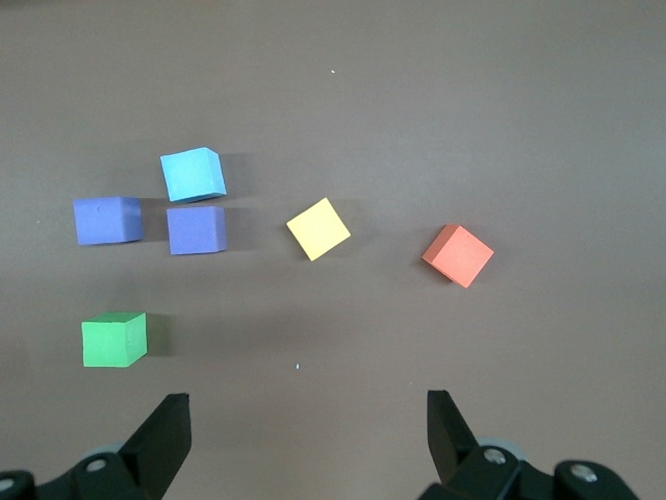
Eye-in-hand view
Turn the image a quarter turn anticlockwise: which of the green block seen at x=114, y=335 or the purple block seen at x=198, y=228 is then nearer the left-hand edge?
The purple block

Suppose the picture is drawn on a screen starting at its bottom row. Which shows up first, the green block seen at x=114, y=335 or the purple block seen at x=198, y=228?
The green block

With x increasing rightward, is the step dx from the green block seen at x=114, y=335 to the image centre positive?
Yes

Which side edge of the image, right or left, would the blue block seen at x=193, y=172 reach first if pushed sideways along the shortest route out?
Left

